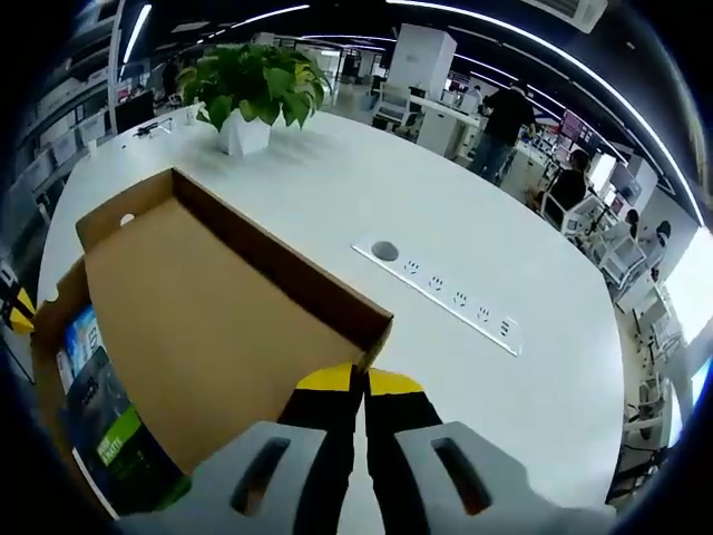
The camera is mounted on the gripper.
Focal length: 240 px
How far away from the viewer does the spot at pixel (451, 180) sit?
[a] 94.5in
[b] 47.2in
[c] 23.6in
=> [c] 23.6in
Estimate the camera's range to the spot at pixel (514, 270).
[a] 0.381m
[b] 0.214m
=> [a] 0.381m
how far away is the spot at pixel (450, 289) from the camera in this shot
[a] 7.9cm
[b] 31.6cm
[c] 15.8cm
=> [b] 31.6cm
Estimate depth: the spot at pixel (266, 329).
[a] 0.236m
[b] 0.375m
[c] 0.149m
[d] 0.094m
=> [c] 0.149m
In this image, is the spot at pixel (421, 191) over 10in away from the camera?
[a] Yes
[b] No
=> [a] Yes
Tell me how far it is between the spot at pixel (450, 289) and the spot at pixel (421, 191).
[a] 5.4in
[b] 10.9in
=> [b] 10.9in
